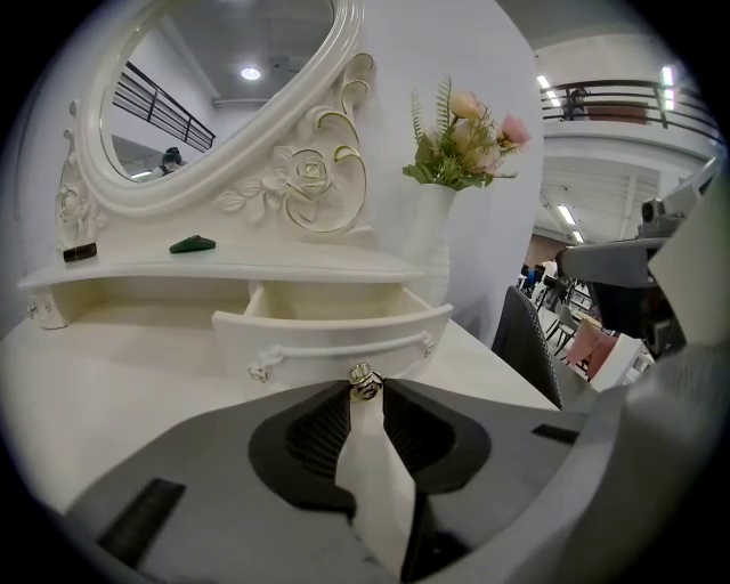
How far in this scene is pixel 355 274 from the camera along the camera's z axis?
0.15 meters

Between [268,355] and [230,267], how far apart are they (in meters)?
0.08

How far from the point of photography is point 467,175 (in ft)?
0.57

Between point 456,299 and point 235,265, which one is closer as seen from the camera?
point 235,265

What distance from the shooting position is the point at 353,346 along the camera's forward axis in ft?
0.35

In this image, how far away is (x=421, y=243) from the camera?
235 mm

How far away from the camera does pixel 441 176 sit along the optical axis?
19.1 cm

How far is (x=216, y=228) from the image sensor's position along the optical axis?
0.19 metres

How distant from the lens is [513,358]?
1.042ft

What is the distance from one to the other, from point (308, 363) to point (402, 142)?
14.68 inches

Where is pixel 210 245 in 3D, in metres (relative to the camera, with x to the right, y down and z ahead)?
(-0.183, -0.055, 0.157)

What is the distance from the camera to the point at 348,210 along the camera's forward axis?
247 millimetres

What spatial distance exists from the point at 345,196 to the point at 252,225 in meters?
0.14

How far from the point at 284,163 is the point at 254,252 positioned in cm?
13.3

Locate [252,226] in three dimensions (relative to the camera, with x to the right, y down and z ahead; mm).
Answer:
(-163, -94, 211)

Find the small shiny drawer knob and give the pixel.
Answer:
(366,386)

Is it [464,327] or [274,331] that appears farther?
[464,327]

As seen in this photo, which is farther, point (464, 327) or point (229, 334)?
point (464, 327)
